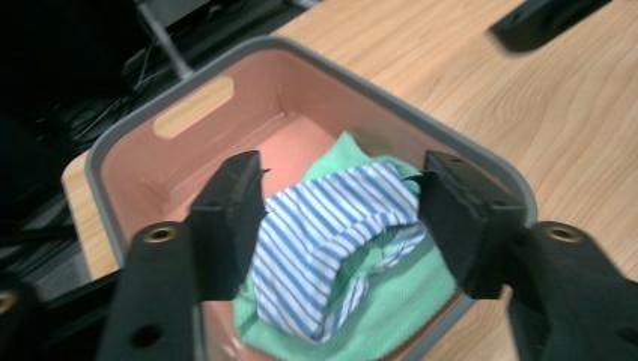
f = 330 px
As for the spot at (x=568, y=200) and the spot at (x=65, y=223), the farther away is the spot at (x=65, y=223).
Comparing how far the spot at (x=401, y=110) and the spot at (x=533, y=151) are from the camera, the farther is the spot at (x=533, y=151).
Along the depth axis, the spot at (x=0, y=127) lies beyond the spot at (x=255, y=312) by 0.852 metres.
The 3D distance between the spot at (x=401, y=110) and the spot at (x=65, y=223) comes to 1.468 metres.
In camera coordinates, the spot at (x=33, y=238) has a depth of 1.129 metres.
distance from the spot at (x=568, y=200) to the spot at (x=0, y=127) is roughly 1.506 metres
